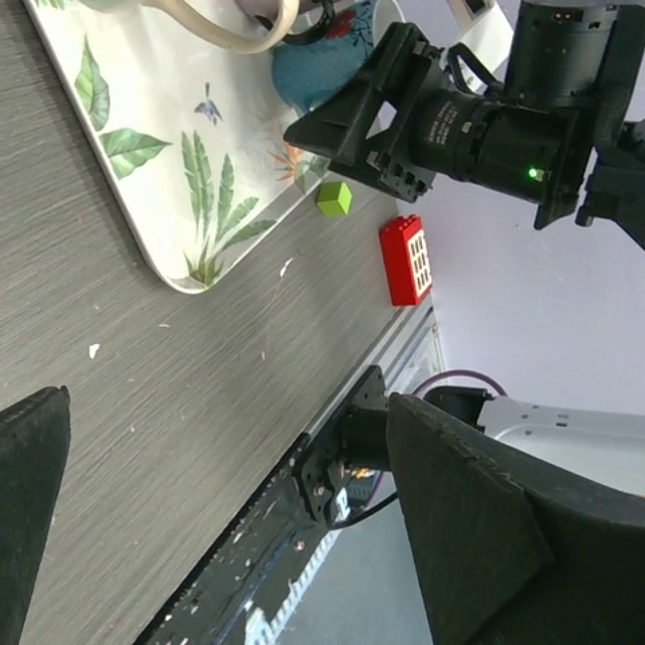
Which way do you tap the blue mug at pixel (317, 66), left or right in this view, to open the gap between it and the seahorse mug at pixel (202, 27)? Right.
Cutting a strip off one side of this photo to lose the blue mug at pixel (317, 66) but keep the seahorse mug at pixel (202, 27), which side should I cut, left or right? Right.
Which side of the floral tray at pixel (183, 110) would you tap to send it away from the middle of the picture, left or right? Right.
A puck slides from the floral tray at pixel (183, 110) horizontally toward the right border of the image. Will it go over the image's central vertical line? Yes.
